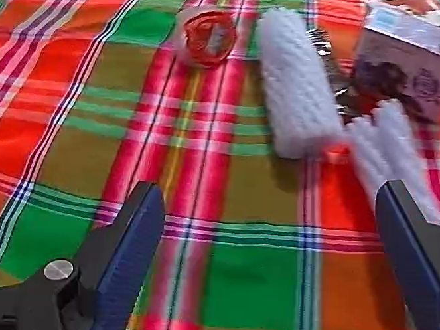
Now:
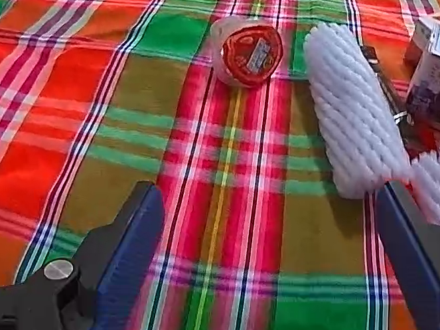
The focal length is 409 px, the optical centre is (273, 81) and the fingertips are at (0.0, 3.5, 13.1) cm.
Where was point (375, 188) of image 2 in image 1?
[308, 147]
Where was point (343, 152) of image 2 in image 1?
[281, 116]
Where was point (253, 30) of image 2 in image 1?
[208, 16]
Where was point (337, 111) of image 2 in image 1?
[279, 82]
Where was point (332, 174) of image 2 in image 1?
[273, 137]
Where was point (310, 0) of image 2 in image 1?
out of view
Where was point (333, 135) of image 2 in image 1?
[275, 103]
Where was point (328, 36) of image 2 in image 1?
[276, 19]
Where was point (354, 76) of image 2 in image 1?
[295, 51]
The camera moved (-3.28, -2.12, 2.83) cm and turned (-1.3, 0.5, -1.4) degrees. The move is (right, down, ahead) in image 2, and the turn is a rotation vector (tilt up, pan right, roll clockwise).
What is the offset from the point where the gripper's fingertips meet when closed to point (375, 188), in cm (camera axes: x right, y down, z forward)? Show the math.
Match in image 1: (308, 147)
Lens distortion: small
Without the rotation = (308, 147) rotated by (1.3, -0.5, 1.4) degrees = (303, 138)
Shift in x = 303 − 375 = -72 px
Pixels from centre = 303 − 273 = 30 px
Depth = (focal length × move right − pixels from centre × move ahead) ÷ shift = (409 × (-3.28) − 30 × 2.83) ÷ (-72) = (-1341.52 − 84.9) ÷ (-72) = -1426.42 ÷ (-72) = 19.8 cm
Right of the camera ≈ 5.2 cm
Down from the camera ≈ 5.4 cm
From the fingertips = (right, down, depth) − fingertips = (5.2, 5.4, 19.8) − (0.0, 3.5, 13.1) = (5.2, 1.9, 6.7) cm
Would closing now pinch that exact spot? no
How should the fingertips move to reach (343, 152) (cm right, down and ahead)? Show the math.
Match in image 1: (281, 116)
Lens distortion: small
Without the rotation = (281, 116) rotated by (1.3, -0.5, 1.4) degrees = (277, 107)
Shift in x = 277 − 343 = -66 px
Pixels from centre = 277 − 273 = 4 px
Depth = (focal length × move right − pixels from centre × move ahead) ÷ shift = (409 × (-3.28) − 4 × 2.83) ÷ (-66) = (-1341.52 − 11.32) ÷ (-66) = -1352.84 ÷ (-66) = 20.5 cm
Right of the camera = (x − centre x) × depth ÷ focal length = (343 − 273) × 20.5 ÷ 409 = 3.5 cm
Down from the camera = (y − centre y) × depth ÷ focal length = (152 − 81) × 20.5 ÷ 409 = 3.6 cm
From the fingertips = (right, down, depth) − fingertips = (3.5, 3.6, 20.5) − (0.0, 3.5, 13.1) = (3.5, 0.1, 7.4) cm
Would closing now pinch that exact spot? no
